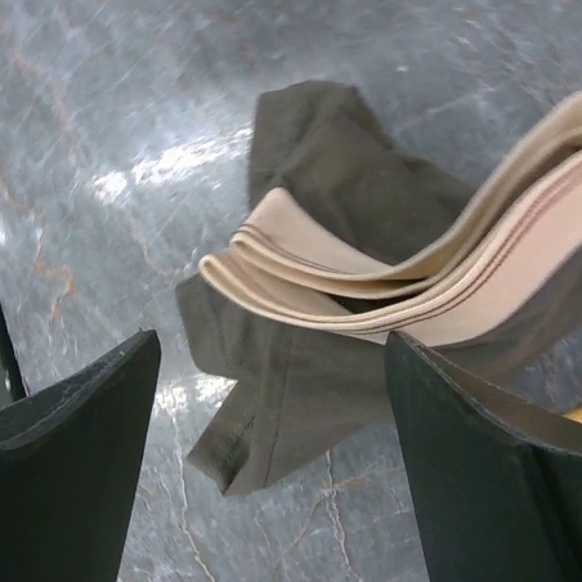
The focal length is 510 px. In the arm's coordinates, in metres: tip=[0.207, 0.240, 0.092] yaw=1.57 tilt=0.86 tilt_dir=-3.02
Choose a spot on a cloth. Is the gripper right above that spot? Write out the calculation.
Cloth: at (310, 388)
Spot straight below the gripper: (291, 325)
Error right in the picture ≈ 0.007 m
Error up in the picture ≈ -0.026 m
Picture right, in the arm's axes = (cos(yaw), sin(yaw)) = (cos(1.57), sin(1.57)) = (0.001, 1.000)
Picture up, in the arm's axes = (-sin(yaw), cos(yaw)) = (-1.000, 0.001)
Move = error right * picture right + error up * picture up = 0.007 * (0.001, 1.000) + (-0.026) * (-1.000, 0.001) = (0.026, 0.007) m
Goal = tip + move = (0.207, 0.240) + (0.026, 0.007) = (0.233, 0.247) m
Distance to move = sqrt(0.026^2 + 0.007^2) = 0.027 m
Lined up (within 0.02 m)? 0.027 >= 0.02, so no
